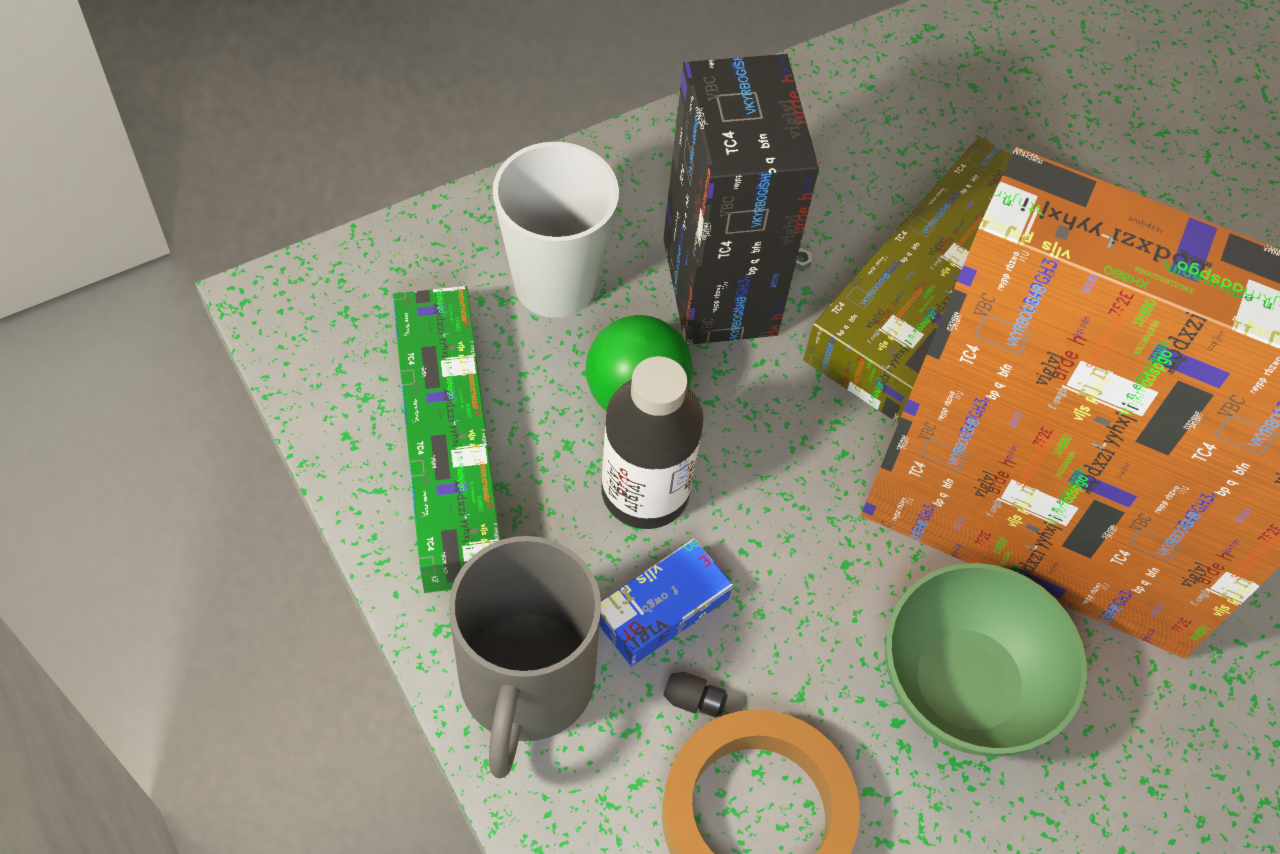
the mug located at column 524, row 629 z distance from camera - 86.2 cm
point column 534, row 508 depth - 90.6 cm
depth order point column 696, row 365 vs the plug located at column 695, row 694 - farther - point column 696, row 365
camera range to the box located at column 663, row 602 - 85.6 cm
